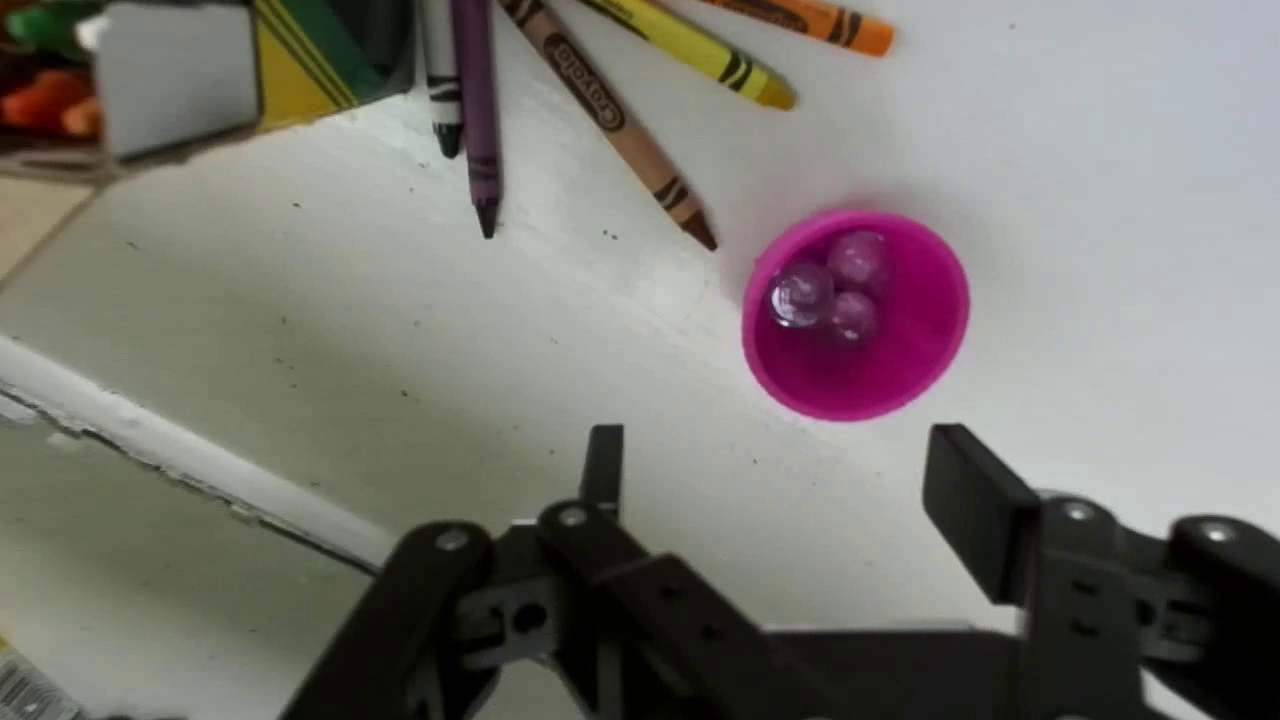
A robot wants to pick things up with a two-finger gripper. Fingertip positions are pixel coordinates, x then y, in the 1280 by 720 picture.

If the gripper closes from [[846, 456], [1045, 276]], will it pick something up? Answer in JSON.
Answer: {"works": false, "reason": "slips"}

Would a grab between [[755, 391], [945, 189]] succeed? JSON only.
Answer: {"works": true}

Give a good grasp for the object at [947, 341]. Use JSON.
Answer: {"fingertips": [[721, 367], [968, 215]]}

